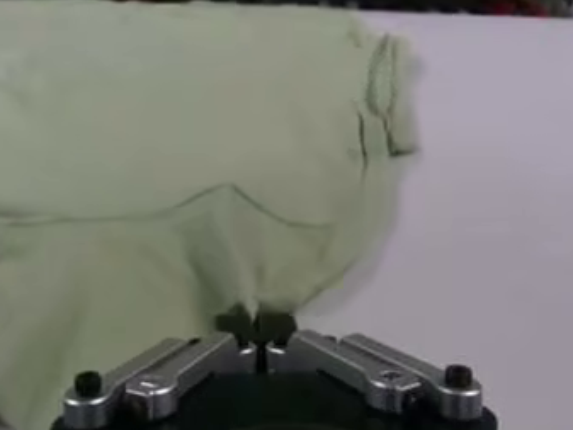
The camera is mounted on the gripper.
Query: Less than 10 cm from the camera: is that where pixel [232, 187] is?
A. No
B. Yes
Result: A
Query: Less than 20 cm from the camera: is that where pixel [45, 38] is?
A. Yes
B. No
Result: B
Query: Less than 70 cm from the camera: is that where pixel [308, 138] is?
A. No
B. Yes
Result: B
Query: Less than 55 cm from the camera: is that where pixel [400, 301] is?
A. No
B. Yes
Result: B
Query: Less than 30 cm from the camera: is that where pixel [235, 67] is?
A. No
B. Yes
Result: A
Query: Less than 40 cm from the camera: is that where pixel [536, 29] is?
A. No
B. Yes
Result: A
